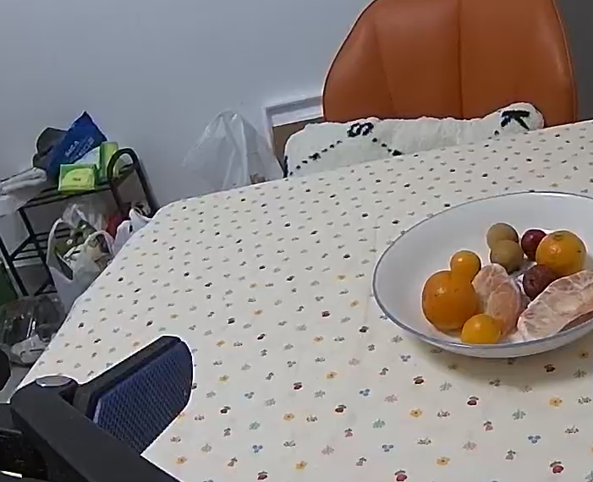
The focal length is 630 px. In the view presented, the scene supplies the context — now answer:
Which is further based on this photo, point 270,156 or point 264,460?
point 270,156

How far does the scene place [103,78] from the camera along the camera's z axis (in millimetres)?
2123

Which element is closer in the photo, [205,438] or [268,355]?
[205,438]

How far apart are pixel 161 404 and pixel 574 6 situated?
1990 millimetres

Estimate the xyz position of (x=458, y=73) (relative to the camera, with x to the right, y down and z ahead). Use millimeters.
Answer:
(282, -295, 1055)

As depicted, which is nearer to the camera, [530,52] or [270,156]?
[530,52]

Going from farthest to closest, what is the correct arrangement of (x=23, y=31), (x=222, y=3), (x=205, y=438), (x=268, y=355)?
1. (x=23, y=31)
2. (x=222, y=3)
3. (x=268, y=355)
4. (x=205, y=438)

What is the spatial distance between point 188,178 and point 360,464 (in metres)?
1.965

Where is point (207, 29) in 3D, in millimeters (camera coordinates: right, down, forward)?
(-306, -687, 1984)

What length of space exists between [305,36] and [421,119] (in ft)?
3.390

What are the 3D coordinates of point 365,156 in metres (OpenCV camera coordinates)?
(0.113, -0.141, 1.039)

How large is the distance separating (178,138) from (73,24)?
563 mm

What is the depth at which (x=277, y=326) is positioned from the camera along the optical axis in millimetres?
530

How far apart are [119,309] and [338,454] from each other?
0.334 m

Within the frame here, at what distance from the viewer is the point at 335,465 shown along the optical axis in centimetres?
37.3

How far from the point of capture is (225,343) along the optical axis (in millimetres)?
527

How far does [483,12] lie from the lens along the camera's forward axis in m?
0.986

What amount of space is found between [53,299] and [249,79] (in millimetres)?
1015

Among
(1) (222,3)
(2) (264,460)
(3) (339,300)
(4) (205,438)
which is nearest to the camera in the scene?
(2) (264,460)

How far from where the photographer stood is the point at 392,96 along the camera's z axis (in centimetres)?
111.7

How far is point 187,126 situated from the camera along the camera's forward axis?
7.087 feet

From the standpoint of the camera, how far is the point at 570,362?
0.383m

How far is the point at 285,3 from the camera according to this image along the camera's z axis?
6.245 feet
